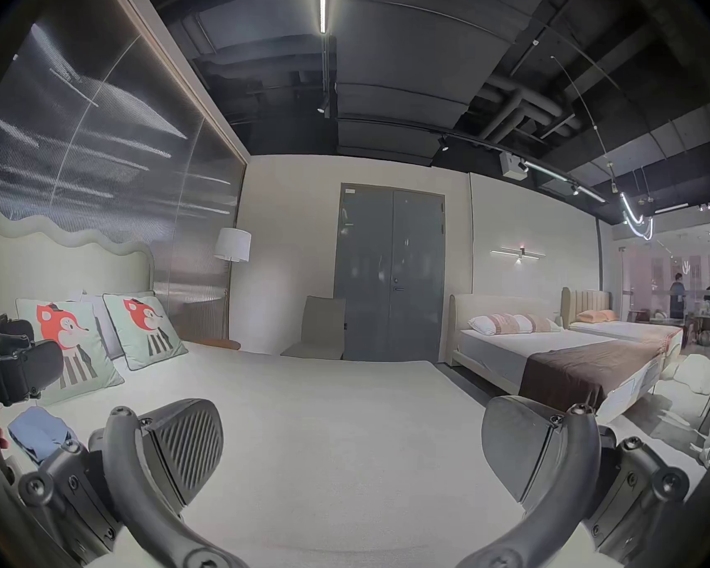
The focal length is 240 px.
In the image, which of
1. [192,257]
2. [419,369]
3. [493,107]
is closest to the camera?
[419,369]

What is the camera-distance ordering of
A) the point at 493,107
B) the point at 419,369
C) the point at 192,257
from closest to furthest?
1. the point at 419,369
2. the point at 192,257
3. the point at 493,107

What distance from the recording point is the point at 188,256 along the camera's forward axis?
6.204 feet

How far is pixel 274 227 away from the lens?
113.01 inches

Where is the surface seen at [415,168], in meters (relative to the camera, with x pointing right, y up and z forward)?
(0.864, 1.640, 3.039)

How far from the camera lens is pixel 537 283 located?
121.26 inches

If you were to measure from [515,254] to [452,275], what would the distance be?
3.898ft

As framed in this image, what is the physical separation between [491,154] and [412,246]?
2290 mm

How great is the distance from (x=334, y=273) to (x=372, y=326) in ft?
2.697

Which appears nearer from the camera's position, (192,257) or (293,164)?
(192,257)

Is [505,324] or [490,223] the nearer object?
[505,324]

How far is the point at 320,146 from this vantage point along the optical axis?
2.945m

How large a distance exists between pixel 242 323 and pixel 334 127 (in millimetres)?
3017

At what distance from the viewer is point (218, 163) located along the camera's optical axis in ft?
7.184

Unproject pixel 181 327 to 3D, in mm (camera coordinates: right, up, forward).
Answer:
(-1619, -406, 1792)

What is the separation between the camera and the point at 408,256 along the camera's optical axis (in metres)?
2.999

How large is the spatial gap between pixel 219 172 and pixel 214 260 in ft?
3.391

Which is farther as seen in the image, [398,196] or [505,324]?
[398,196]

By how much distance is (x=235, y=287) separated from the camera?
2.775m

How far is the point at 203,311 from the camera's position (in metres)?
2.195

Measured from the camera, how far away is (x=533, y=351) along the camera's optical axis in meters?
1.490

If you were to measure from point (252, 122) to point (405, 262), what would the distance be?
3.168 meters

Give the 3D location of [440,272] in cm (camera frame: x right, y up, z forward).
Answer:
(114.7, 15.3, 302.5)
